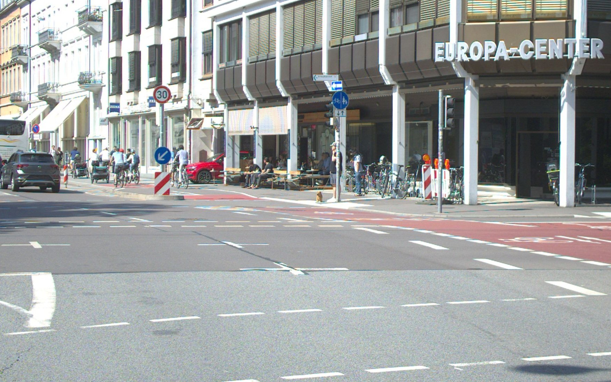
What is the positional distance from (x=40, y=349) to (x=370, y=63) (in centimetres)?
3185

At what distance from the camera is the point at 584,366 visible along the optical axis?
9349 millimetres

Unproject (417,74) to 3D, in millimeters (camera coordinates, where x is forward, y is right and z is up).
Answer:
(38300, 3555, 3701)

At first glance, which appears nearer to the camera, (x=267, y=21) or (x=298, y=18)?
(x=298, y=18)

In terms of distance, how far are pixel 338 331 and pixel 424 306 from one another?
2.14 m

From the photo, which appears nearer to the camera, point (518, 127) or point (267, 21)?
point (518, 127)

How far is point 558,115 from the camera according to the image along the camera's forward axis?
3764 centimetres

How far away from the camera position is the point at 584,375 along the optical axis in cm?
892

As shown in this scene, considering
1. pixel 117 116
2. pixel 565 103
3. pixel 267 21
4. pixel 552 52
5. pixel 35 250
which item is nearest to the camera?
pixel 35 250

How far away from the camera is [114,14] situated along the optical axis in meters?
77.0

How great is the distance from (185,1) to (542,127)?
2908cm

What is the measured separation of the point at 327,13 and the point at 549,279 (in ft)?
99.0

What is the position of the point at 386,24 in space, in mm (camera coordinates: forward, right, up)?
(40069, 2713, 5530)

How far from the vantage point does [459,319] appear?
38.8 ft

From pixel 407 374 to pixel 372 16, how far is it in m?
33.2

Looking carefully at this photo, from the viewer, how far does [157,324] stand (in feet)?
36.0

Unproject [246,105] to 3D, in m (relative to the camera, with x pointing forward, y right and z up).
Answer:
(54.12, -2.65, 3.84)

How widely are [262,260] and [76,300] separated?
4.58 meters

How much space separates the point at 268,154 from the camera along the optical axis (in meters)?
51.7

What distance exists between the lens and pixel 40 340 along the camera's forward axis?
10.3 meters

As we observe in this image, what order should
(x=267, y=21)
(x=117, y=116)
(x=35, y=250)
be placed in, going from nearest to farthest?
1. (x=35, y=250)
2. (x=267, y=21)
3. (x=117, y=116)

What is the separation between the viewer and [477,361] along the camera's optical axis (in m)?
9.44
